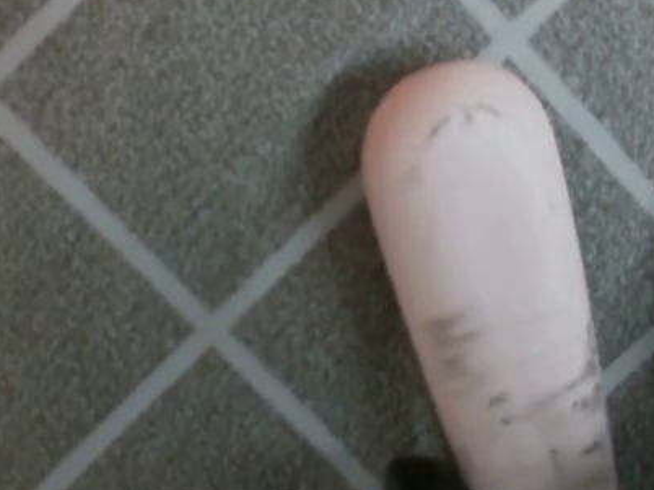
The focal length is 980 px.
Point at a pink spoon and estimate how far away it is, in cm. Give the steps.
Position in the image: (480, 284)
Endpoints: (428, 389), (596, 345)
Size in the image = sqrt((596 - 428)^2 + (389 - 345)^2) = 174 px
Real size: about 1.9 cm
Depth = focal length * real size / size in the image = 980 * 1.9 / 174 = 10.7 cm
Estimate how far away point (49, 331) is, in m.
0.123
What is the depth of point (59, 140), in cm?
12.0
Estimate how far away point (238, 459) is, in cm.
12.8
